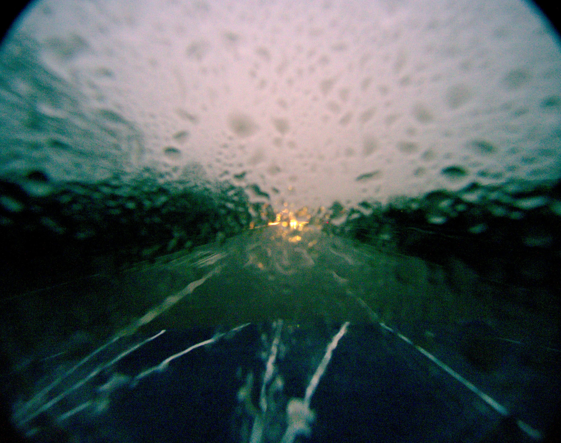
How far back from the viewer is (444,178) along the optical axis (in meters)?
26.9

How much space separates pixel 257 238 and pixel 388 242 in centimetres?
1206

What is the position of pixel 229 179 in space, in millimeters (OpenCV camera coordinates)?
(-18348, -15512, 69274)

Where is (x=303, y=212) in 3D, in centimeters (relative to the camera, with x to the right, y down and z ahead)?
(42, -20, 369)

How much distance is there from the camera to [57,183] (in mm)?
10562

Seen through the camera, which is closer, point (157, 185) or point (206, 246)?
point (206, 246)

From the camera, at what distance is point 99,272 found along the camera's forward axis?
7621 millimetres

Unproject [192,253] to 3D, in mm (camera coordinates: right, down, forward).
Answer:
(-5371, 1814, 11891)

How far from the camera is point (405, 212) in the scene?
3500 cm

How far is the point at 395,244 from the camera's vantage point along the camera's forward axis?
12255mm

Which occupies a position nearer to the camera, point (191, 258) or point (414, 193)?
point (191, 258)

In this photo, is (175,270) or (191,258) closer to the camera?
(175,270)

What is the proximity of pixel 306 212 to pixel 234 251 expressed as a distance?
29.8 ft

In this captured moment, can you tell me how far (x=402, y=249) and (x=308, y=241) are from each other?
7.74m

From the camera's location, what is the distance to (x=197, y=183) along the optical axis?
62187 mm

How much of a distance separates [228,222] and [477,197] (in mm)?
38616

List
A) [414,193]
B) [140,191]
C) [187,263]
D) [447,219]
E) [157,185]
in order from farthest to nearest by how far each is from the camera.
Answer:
[157,185], [140,191], [414,193], [447,219], [187,263]

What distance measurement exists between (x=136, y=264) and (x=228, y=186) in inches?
2374

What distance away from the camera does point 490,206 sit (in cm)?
2352

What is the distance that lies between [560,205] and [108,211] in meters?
29.4

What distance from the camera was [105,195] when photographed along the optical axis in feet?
30.9

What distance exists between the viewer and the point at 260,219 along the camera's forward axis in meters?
79.1

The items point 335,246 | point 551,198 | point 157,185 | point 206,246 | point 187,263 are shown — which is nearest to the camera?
point 187,263
